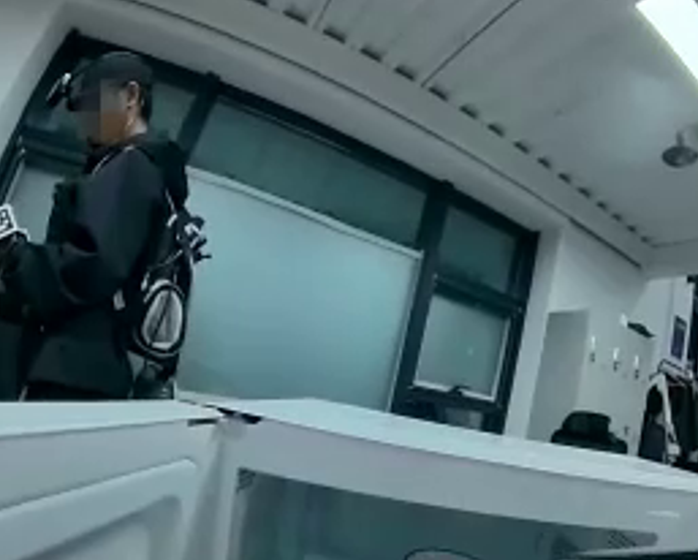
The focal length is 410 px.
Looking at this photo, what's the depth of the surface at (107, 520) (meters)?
about 0.13 m

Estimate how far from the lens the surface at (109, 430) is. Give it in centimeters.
about 14 cm

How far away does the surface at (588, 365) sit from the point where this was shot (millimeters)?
about 2233 mm

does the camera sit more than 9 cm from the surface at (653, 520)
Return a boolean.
true

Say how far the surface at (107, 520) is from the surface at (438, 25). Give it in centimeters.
about 247 cm

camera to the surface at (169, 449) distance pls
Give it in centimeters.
about 18 cm

